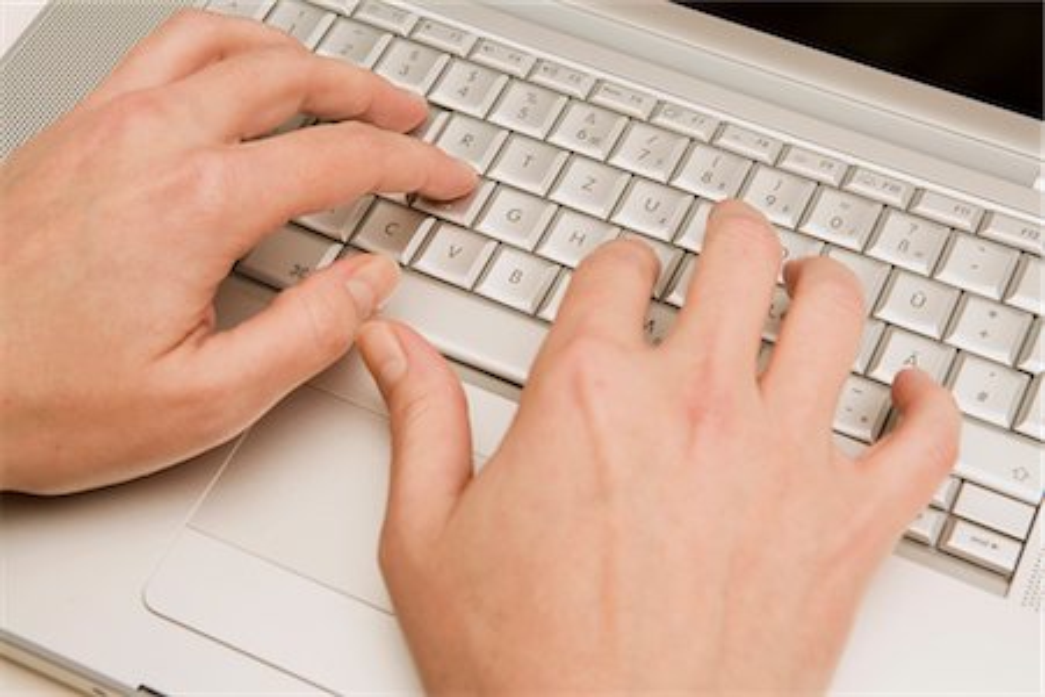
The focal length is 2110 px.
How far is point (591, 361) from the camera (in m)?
0.527
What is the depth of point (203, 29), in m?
0.599
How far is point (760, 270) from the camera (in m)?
0.544
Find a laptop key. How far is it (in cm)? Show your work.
Position in the image: (289, 256)
Edge pixels: (238, 270), (340, 245)
Apparent size = √((340 - 238)² + (270 - 245)²) = 105 px
Real size ≈ 2.9 cm
Depth = focal length × real size / apparent size = 2110 × 2.9 / 105 = 58.3 cm
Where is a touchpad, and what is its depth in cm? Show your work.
Position in the image: (310, 493)
Edge pixels: (286, 398), (335, 588)
Apparent size = √((335 - 286)² + (588 - 398)²) = 196 px
Real size ≈ 5.2 cm
Depth = focal length × real size / apparent size = 2110 × 5.2 / 196 = 56.0 cm
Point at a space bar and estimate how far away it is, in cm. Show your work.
Position in the image: (467, 326)
Edge pixels: (393, 293), (535, 356)
Apparent size = √((535 - 393)² + (356 - 293)²) = 155 px
Real size ≈ 4.2 cm
Depth = focal length × real size / apparent size = 2110 × 4.2 / 155 = 57.2 cm
